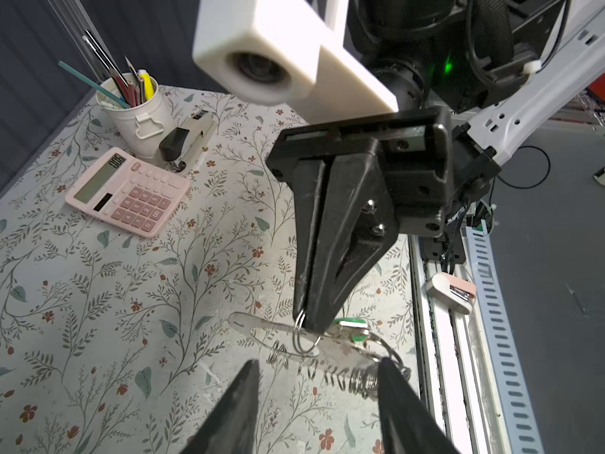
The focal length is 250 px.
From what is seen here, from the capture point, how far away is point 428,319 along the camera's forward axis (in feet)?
1.201

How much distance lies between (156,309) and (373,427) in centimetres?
32.3

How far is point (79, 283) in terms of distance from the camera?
1.289 feet

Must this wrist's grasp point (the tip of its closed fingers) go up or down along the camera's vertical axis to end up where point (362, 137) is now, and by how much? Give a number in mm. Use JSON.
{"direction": "up", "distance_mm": 94}

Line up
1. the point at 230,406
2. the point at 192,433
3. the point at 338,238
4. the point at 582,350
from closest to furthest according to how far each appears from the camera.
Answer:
the point at 230,406
the point at 338,238
the point at 192,433
the point at 582,350

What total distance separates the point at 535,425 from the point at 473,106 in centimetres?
37.4

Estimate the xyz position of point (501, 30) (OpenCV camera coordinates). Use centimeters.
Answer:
(13.4, -12.3, 16.3)

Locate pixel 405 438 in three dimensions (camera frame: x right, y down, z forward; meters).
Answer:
(0.027, 0.051, 0.064)

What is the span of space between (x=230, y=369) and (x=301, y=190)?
0.290 meters

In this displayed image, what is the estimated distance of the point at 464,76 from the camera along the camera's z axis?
0.574 ft

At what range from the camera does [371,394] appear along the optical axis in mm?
315

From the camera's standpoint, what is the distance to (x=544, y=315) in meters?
0.365

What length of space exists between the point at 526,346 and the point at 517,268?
0.383 feet

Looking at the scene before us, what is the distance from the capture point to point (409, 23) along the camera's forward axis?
0.142 m

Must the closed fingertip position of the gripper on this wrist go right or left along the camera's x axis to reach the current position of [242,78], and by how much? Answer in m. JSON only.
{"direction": "left", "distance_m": 0.027}

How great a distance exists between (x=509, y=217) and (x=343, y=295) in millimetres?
481

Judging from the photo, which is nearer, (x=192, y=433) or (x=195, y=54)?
(x=195, y=54)

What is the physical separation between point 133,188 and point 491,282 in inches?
23.97

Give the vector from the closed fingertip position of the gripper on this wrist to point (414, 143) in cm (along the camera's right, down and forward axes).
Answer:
(4.9, -8.8, 2.4)

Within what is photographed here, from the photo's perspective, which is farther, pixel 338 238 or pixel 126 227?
pixel 126 227

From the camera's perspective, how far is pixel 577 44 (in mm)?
257

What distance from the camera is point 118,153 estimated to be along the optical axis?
467mm

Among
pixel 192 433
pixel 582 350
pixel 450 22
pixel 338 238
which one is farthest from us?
pixel 582 350

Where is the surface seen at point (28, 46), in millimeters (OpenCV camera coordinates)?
(-516, -320, 513)

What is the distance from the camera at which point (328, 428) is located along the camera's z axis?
0.305 m

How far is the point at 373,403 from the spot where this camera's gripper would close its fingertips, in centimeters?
28.4
